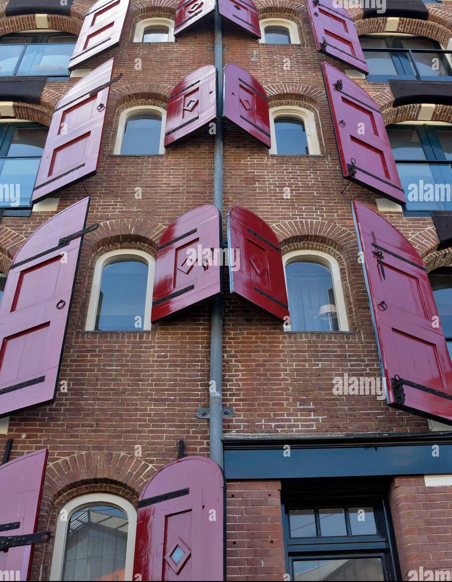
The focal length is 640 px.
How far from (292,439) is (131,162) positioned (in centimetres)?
579

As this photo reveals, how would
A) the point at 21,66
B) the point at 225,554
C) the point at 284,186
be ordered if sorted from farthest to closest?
the point at 21,66 > the point at 284,186 > the point at 225,554

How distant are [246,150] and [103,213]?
2.79 m

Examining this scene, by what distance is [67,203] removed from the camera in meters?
10.4

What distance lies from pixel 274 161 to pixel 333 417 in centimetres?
492

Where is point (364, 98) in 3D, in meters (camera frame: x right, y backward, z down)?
(2.57, -11.90, -3.58)

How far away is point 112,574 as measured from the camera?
23.2 ft

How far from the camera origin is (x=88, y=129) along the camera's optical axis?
10.7m

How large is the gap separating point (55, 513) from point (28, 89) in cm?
866

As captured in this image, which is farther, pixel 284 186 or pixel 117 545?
pixel 284 186

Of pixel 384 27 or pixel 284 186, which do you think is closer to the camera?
pixel 284 186

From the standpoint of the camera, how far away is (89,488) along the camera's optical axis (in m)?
7.52

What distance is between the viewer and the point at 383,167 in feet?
35.3

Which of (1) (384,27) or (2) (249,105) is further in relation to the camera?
(1) (384,27)

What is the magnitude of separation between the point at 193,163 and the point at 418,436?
582cm

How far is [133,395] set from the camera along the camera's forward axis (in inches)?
320

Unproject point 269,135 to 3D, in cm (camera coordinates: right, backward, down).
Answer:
(77, -1138, -278)

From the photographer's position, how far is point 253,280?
28.0 feet

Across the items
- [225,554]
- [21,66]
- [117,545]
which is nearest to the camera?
[225,554]

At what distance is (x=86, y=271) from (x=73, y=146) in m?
2.44

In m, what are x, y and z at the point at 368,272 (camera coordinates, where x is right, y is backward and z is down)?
(1.87, -8.42, -0.24)

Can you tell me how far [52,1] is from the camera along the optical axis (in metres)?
15.3

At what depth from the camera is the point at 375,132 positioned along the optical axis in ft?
37.3
